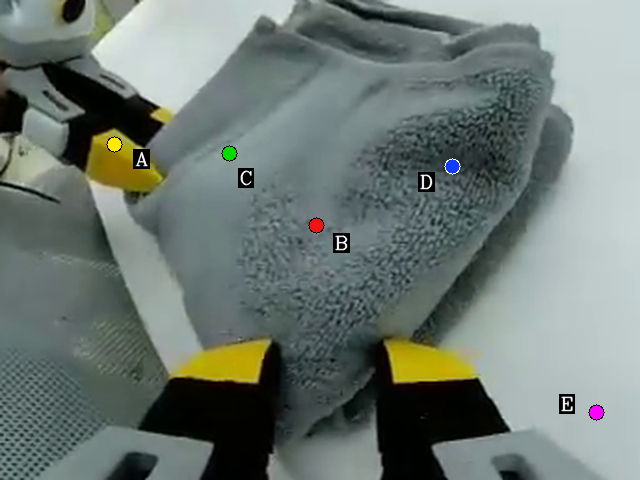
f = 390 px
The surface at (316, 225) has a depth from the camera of 13.4 cm.
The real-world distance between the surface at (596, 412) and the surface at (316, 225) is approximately 12.7 cm.
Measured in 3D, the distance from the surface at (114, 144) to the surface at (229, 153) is 7.9 cm.
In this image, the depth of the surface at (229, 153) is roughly 17.7 cm.
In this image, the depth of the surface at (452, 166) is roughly 12.0 cm.
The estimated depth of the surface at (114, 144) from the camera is 19.8 cm.
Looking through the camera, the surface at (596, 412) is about 10.9 cm away.
